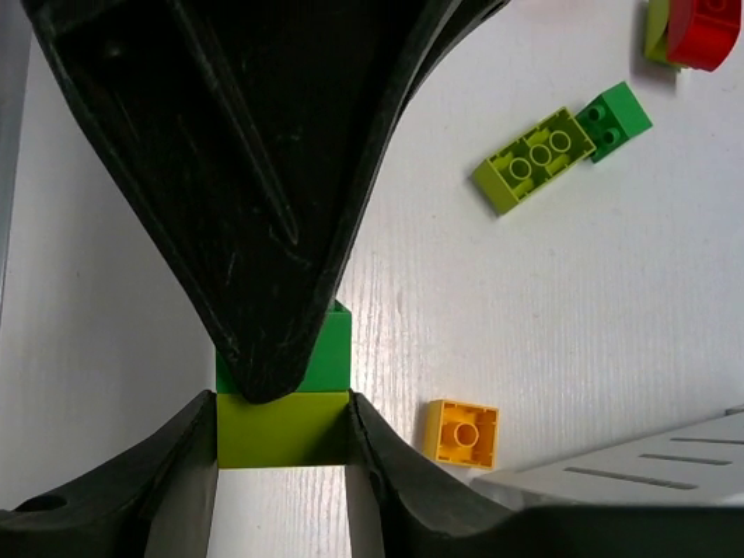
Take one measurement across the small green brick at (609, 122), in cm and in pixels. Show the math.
True size ≈ 3.0 cm
Opposite edges: (594, 99), (622, 143)
Size in pixels = √((622 - 594)² + (143 - 99)²) = 52 px
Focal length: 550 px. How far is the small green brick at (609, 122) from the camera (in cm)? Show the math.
Depth = focal length · true size / size in pixels = 550 · 3.0 / 52 = 31.7 cm
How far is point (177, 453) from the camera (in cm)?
10.0
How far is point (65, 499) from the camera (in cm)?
7.8
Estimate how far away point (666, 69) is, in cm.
36.1
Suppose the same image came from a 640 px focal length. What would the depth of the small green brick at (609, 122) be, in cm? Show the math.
Depth = focal length · true size / size in pixels = 640 · 3.0 / 52 = 36.9 cm
